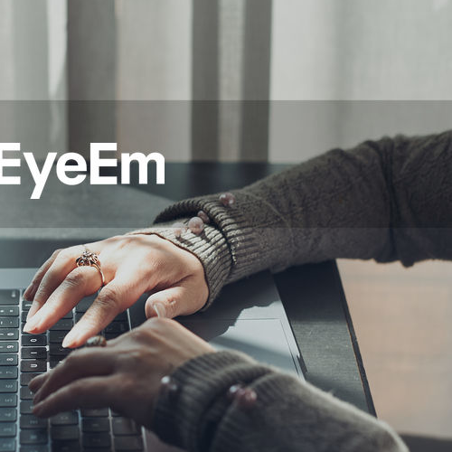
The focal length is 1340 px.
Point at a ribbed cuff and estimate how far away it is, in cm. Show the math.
Location: (201, 399)
Edges: (167, 441), (238, 353)
Size in the image = √((238 - 167)² + (441 - 353)²) = 113 px
Physical size ≈ 6.3 cm
Distance from the camera = focal length · physical size / size in the image = 1340 · 6.3 / 113 = 74.7 cm
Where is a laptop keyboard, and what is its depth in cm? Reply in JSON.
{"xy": [61, 432], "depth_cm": 78.3}
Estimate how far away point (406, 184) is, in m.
1.08
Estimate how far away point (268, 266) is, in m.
1.00
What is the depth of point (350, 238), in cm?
104.6
